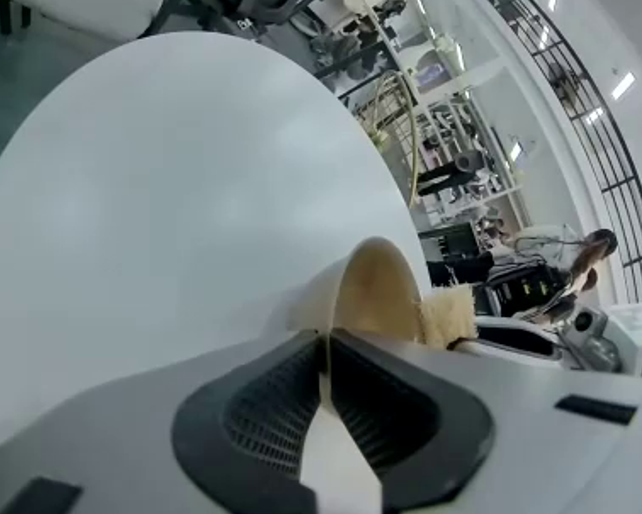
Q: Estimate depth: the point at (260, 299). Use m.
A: approximately 0.15 metres
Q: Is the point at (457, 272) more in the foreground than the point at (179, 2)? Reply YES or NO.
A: NO
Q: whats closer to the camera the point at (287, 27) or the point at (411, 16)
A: the point at (287, 27)
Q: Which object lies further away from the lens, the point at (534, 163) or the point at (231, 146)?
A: the point at (534, 163)
